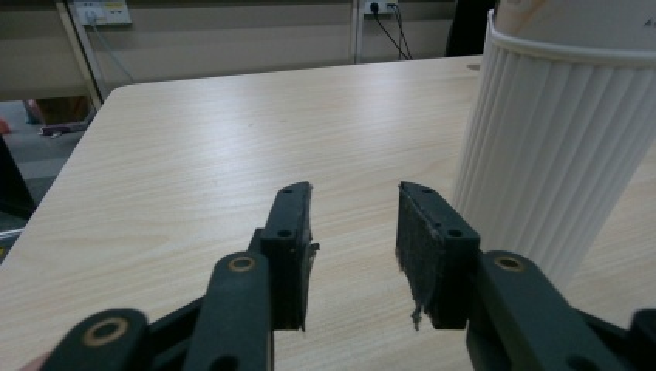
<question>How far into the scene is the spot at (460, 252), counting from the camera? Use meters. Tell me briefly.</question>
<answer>0.073 m or so.</answer>
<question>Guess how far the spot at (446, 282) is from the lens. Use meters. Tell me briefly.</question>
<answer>Roughly 0.075 m.</answer>
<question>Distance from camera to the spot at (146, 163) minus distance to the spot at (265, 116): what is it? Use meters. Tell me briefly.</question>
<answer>Close to -0.088 m.</answer>
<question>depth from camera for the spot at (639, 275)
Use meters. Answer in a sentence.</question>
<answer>It's about 0.178 m away.</answer>
